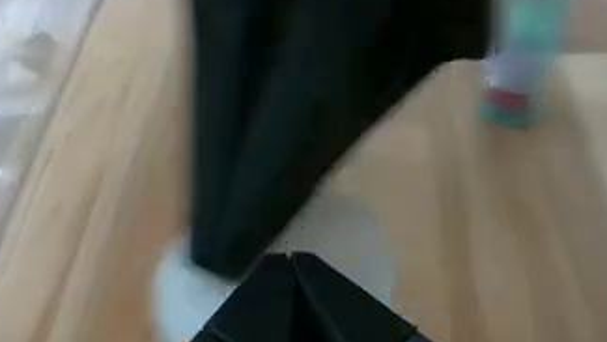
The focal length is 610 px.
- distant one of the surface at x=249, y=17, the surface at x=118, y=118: the surface at x=118, y=118
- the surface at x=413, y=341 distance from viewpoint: 0.074m
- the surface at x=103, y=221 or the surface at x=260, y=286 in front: the surface at x=260, y=286
